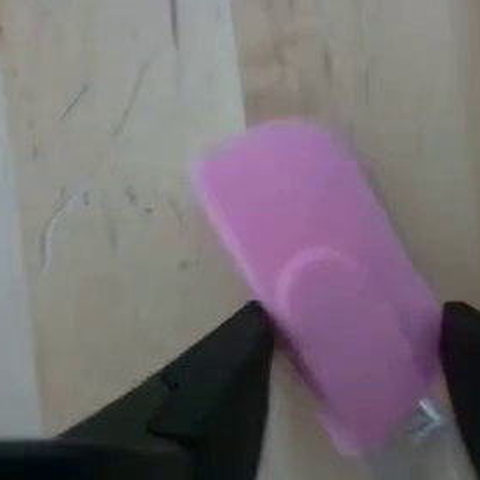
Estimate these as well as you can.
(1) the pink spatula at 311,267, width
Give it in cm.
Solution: 2.6 centimetres.
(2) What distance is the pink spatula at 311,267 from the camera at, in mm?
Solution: 99 millimetres.
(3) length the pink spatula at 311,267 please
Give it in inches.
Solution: 2.4 inches.
